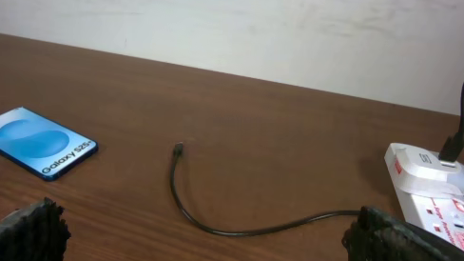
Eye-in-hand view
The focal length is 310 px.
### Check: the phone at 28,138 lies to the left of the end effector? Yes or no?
yes

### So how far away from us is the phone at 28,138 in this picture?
That's 0.390 metres.

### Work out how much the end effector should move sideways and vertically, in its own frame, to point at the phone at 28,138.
You'd move 0.234 metres to the left and 0.130 metres down.

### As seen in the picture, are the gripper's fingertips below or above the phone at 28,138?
In the picture, the gripper's fingertips are below the phone at 28,138.

